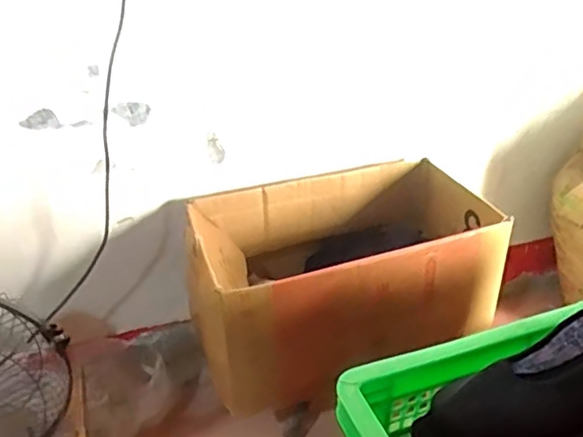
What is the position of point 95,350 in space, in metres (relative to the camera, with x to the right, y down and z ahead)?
(-0.379, 0.256, 1.136)

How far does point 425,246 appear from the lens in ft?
3.068

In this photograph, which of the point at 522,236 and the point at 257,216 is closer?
the point at 257,216

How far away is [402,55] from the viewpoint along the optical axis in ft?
3.963

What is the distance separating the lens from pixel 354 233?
1.237 m

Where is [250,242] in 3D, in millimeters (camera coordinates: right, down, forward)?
(-79, 47, 1138)

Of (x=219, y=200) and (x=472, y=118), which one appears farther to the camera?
(x=472, y=118)

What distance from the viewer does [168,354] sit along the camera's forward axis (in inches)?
47.65

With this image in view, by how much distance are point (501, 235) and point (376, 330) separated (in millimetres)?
266

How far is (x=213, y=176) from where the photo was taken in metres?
1.119

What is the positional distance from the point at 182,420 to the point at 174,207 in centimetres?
43.6

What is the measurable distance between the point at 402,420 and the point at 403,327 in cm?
35.8

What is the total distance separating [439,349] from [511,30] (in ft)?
2.817

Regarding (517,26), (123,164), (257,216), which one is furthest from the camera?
(517,26)

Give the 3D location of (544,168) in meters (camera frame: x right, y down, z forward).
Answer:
(0.631, -0.124, 1.455)

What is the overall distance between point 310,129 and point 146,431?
2.254ft

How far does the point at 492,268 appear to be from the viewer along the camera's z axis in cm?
101.4

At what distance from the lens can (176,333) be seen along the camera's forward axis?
1209 mm

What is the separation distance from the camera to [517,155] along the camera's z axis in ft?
4.557

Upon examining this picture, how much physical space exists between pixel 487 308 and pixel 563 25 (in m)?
0.662

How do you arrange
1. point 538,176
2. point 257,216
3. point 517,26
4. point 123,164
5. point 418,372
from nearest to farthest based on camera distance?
point 418,372 → point 123,164 → point 257,216 → point 517,26 → point 538,176

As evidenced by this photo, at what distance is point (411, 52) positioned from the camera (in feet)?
3.880

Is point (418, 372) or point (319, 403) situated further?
point (319, 403)
